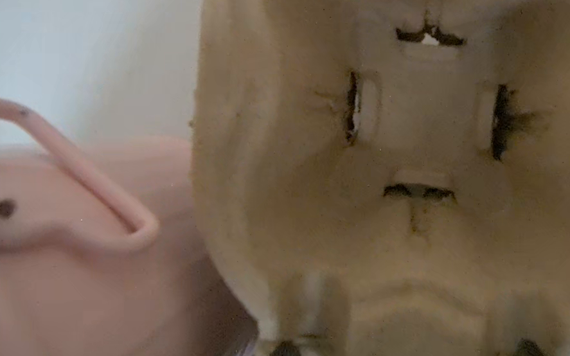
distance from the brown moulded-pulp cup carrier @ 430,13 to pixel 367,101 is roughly 1.2 inches
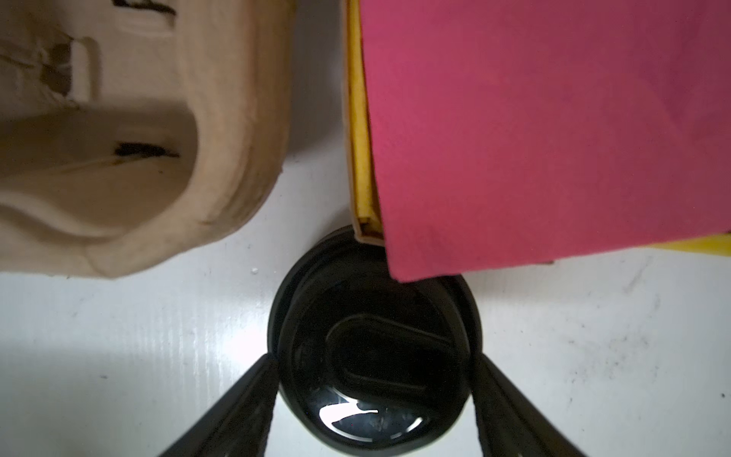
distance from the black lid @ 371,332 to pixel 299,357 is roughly 1.1 inches
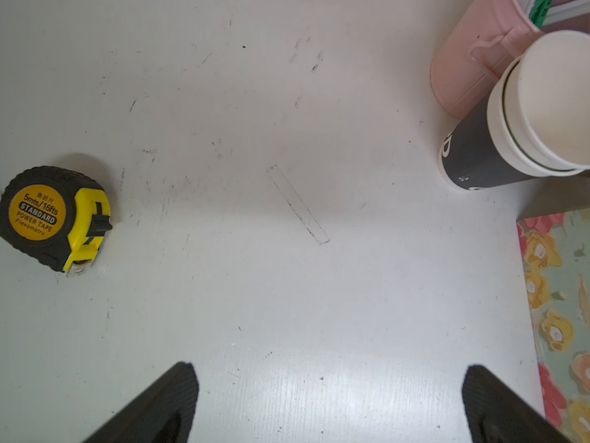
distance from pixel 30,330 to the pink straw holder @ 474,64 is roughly 17.4 inches
